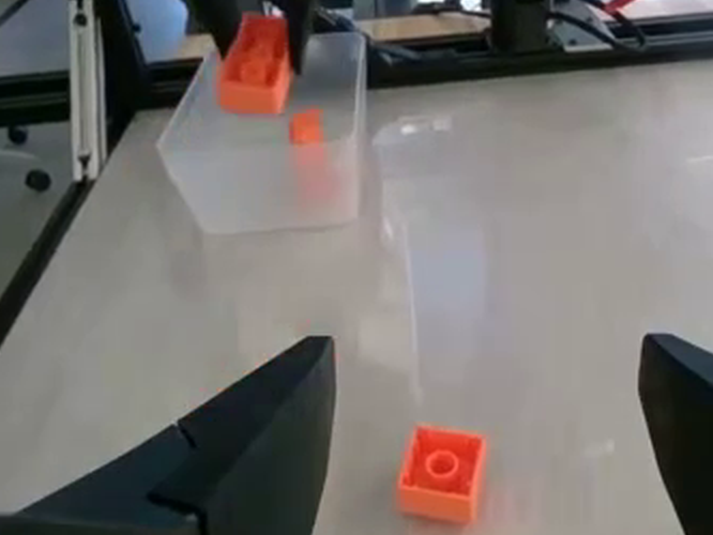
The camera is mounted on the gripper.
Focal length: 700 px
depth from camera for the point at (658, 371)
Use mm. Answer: It's 106 mm away.
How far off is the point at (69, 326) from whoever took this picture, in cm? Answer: I'd estimate 43.3 cm.
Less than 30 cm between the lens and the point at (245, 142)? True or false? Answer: False
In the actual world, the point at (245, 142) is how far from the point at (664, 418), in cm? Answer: Straight line: 51.5 cm.
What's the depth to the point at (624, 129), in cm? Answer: The depth is 53.0 cm.
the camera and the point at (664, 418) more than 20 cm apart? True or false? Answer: False
